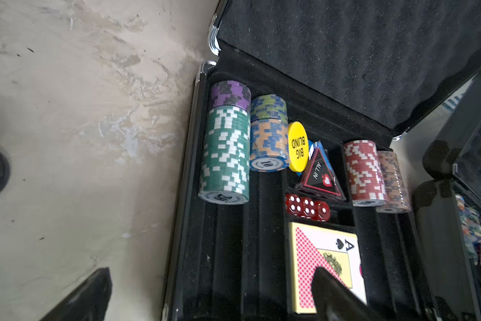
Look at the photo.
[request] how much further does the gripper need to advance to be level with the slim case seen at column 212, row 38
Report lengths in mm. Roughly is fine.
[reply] ~152 mm
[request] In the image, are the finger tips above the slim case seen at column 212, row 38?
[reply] no
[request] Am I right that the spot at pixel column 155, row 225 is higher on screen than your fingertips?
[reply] yes
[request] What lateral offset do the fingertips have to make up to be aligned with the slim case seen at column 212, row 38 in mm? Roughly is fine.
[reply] right by 1 mm
